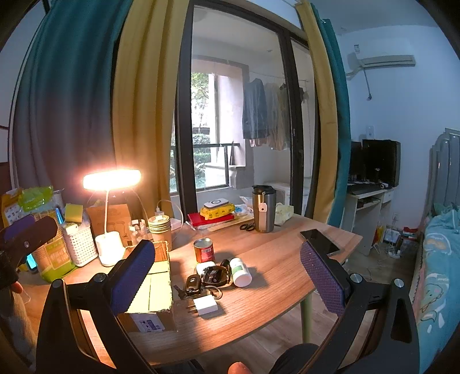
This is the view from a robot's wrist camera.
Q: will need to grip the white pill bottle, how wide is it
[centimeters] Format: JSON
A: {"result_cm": 4.0}
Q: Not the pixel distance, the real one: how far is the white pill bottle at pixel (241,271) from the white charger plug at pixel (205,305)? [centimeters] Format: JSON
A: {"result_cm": 11.9}
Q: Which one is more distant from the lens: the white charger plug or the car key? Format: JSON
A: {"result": "car key"}
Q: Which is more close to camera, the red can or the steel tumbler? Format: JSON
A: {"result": "red can"}
